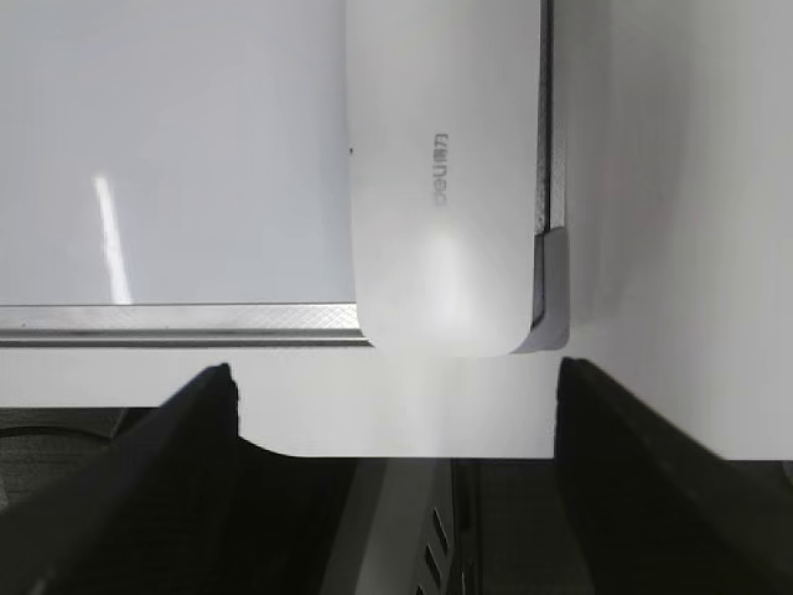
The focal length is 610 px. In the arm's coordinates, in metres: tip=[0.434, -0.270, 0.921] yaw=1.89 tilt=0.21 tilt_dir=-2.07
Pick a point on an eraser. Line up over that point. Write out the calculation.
Eraser: at (446, 174)
Going straight down, the gripper lands at: (430, 262)
Offset right in the picture ≈ 0.005 m
Offset up in the picture ≈ 0.033 m
Picture right, in the arm's axes = (cos(yaw), sin(yaw)) = (cos(1.89), sin(1.89)) = (-0.314, 0.949)
Picture up, in the arm's axes = (-sin(yaw), cos(yaw)) = (-0.949, -0.314)
Move = offset right × picture right + offset up × picture up = 0.005 × (-0.314, 0.949) + 0.033 × (-0.949, -0.314) = (-0.033, -0.006) m
Target = tip + move = (0.434, -0.270) + (-0.033, -0.006) = (0.401, -0.276) m
Distance to move = √((-0.033)² + (-0.006)²) = 0.034 m
Lined up before moving (within 0.02 m)? 0.034 ≥ 0.02, so no
